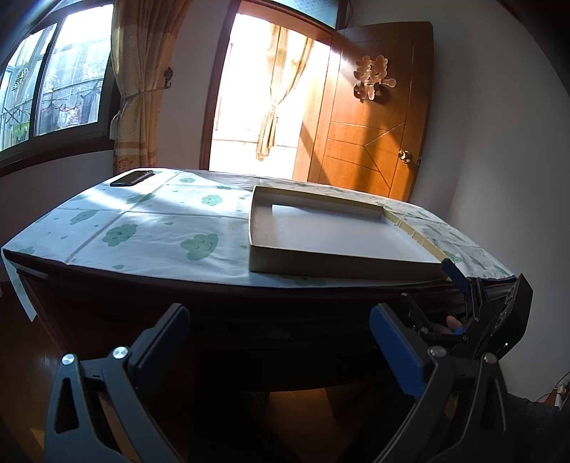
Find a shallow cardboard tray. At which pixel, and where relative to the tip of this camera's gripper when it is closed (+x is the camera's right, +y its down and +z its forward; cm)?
(342, 265), offset (6.3, -1.3, 7.6)

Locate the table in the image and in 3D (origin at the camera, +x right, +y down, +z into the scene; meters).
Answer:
(150, 285), at (-0.109, 0.036, 0.161)

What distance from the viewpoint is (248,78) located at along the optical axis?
6.938 feet

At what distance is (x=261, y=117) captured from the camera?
98.48 inches

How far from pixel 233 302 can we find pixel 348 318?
113mm

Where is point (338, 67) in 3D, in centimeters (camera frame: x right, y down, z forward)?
(38.9, -113.4, 101.3)

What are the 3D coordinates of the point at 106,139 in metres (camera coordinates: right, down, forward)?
(-0.800, -0.489, 0.688)

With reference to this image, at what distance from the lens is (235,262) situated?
204 millimetres

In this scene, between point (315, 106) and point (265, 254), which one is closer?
point (265, 254)

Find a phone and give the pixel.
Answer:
(131,177)

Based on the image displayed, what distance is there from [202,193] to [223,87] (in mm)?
2482

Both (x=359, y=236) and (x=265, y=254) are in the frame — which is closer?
(x=265, y=254)

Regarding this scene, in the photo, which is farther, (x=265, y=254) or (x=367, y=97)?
(x=367, y=97)

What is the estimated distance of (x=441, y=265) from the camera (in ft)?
0.742

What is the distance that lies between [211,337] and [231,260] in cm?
7.6

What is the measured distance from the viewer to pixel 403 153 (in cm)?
83.7

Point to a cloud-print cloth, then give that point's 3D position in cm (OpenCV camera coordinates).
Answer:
(160, 228), at (-14.7, -1.9, 24.6)

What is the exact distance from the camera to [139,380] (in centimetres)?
5.1

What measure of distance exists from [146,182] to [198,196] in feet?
0.608

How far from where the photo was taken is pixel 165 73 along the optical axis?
69.7 centimetres

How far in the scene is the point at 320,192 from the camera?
1.917 ft
